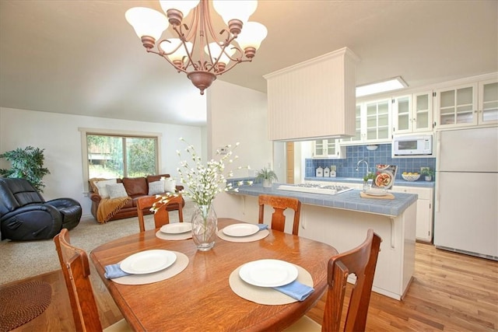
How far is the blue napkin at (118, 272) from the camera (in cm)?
103.6
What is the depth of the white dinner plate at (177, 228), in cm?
168.1
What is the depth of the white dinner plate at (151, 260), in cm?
114.6
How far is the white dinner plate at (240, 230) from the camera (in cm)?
163.7
